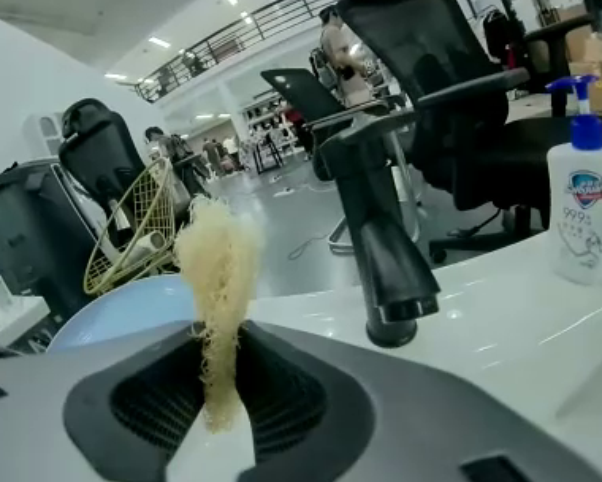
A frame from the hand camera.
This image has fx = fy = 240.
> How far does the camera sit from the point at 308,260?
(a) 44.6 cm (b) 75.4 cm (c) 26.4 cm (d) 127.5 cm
d
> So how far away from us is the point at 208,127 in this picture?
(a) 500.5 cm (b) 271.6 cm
a
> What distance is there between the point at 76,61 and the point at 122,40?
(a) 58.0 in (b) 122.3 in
b
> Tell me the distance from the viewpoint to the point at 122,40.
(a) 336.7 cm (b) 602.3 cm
a
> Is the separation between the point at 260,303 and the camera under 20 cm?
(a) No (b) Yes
a
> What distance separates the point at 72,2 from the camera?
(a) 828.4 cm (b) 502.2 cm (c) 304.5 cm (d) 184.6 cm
d
